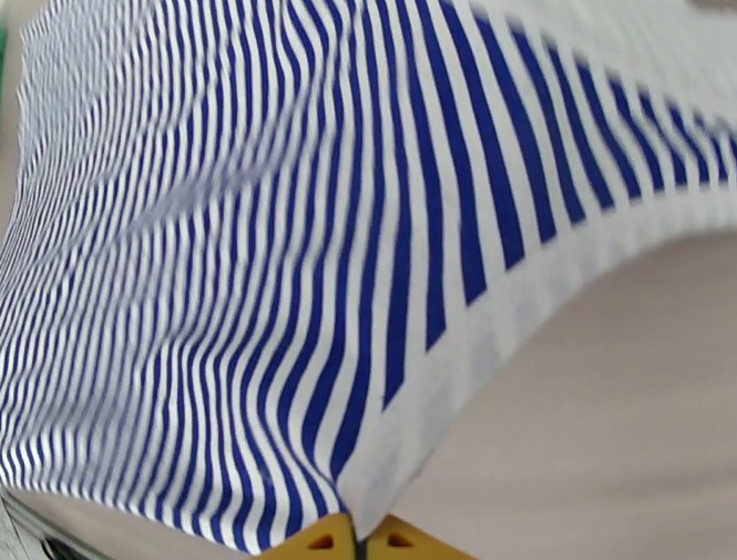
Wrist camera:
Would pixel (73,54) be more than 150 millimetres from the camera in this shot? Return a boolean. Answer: True
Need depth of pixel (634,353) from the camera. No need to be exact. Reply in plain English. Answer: Looks like 161 millimetres.
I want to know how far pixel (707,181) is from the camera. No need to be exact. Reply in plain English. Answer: The camera is 126 millimetres from pixel (707,181).
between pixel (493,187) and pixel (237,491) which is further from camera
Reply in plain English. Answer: That's pixel (237,491).
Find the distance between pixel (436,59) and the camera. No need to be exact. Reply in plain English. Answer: 156 millimetres from the camera.
